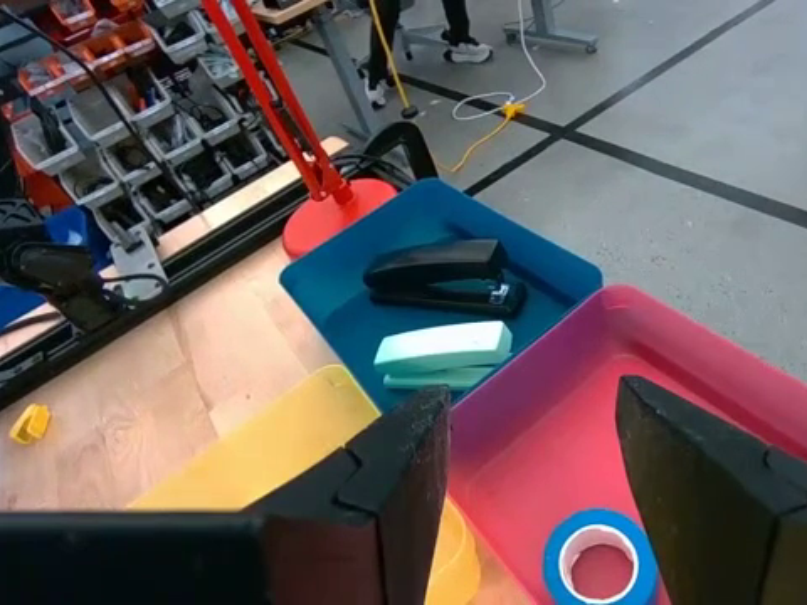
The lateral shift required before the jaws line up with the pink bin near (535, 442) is 29 mm to the right.
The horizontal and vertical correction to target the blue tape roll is 56 mm to the right and 171 mm down.
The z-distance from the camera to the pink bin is 387 mm.
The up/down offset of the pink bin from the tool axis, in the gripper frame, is 170 mm down.
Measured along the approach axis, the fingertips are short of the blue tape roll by 152 mm.
